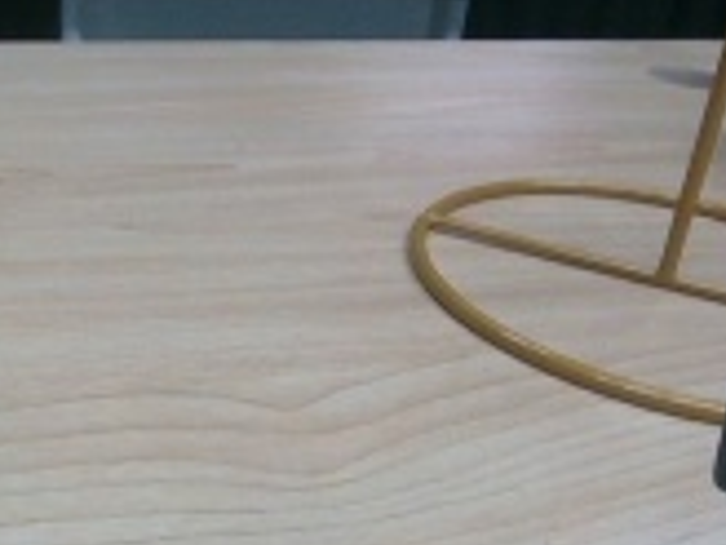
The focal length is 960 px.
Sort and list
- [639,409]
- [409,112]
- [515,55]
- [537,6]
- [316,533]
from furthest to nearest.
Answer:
[537,6] → [515,55] → [409,112] → [639,409] → [316,533]

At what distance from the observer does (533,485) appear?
0.23 m

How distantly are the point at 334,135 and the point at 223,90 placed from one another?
0.245 ft

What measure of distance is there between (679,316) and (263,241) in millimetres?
130

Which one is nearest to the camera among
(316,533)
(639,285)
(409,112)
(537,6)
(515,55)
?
(316,533)

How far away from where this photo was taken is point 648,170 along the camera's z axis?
44.4cm

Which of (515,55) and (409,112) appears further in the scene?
(515,55)

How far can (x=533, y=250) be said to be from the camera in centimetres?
34.4

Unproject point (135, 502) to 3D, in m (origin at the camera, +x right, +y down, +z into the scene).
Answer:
(-0.048, 0.049, 0.199)

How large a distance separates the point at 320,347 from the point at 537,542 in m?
0.08

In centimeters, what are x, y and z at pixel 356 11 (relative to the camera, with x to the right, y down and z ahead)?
(-2.0, -51.4, 192.4)

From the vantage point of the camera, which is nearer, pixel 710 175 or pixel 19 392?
pixel 19 392

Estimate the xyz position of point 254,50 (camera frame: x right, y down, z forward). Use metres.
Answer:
(-0.063, -0.127, 0.551)

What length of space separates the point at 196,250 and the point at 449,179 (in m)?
0.13

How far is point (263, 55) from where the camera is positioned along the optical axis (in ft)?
1.79

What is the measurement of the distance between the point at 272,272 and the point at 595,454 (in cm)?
11.2

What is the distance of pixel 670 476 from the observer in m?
0.24

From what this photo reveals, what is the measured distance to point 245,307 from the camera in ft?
0.93

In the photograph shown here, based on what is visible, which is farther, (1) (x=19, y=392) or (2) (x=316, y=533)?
(1) (x=19, y=392)

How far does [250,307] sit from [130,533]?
102 millimetres

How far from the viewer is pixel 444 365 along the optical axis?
270 mm

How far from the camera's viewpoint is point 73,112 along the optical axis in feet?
1.38

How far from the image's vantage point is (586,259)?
0.34m
